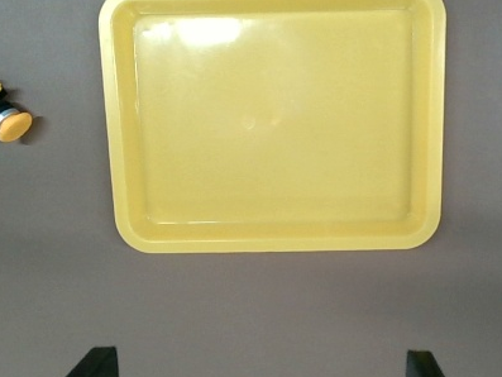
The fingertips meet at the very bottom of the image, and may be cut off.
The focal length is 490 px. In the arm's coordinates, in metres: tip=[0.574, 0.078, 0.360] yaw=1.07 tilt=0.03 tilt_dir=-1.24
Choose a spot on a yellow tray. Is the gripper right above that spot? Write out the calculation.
Yellow tray: pixel (275, 108)
Where the gripper would land: (293, 191)
Offset right in the image ≈ -0.017 m
Offset up in the image ≈ 0.088 m
Image right, in the arm's axes = (cos(yaw), sin(yaw)) = (cos(1.07), sin(1.07)) = (0.480, 0.877)
Image up, in the arm's axes = (-sin(yaw), cos(yaw)) = (-0.877, 0.480)
Move = offset right × image right + offset up × image up = -0.017 × (0.480, 0.877) + 0.088 × (-0.877, 0.480) = (-0.085, 0.027) m
Goal = tip + move = (0.574, 0.078) + (-0.085, 0.027) = (0.489, 0.105) m
Length of the move = √((-0.085)² + 0.027²) = 0.089 m
Lined up (within 0.02 m)? 0.089 ≥ 0.02, so no
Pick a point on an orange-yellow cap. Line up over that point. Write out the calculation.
Orange-yellow cap: pixel (13, 127)
Where the gripper would land: (293, 191)
Offset right in the image ≈ -0.280 m
Offset up in the image ≈ 0.072 m
Image right, in the arm's axes = (cos(yaw), sin(yaw)) = (cos(1.07), sin(1.07)) = (0.480, 0.877)
Image up, in the arm's axes = (-sin(yaw), cos(yaw)) = (-0.877, 0.480)
Move = offset right × image right + offset up × image up = -0.280 × (0.480, 0.877) + 0.072 × (-0.877, 0.480) = (-0.198, -0.211) m
Goal = tip + move = (0.574, 0.078) + (-0.198, -0.211) = (0.376, -0.133) m
Length of the move = √((-0.198)² + (-0.211)²) = 0.289 m
Lined up before moving (within 0.02 m)? 0.289 ≥ 0.02, so no
